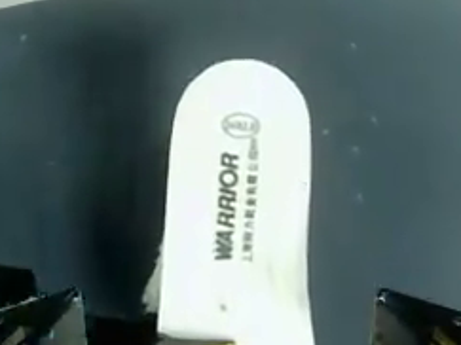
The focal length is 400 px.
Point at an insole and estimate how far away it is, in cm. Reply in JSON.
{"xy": [234, 260], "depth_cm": 18.6}
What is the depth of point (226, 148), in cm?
18.7
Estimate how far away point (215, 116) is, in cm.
18.7
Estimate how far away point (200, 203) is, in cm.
18.6
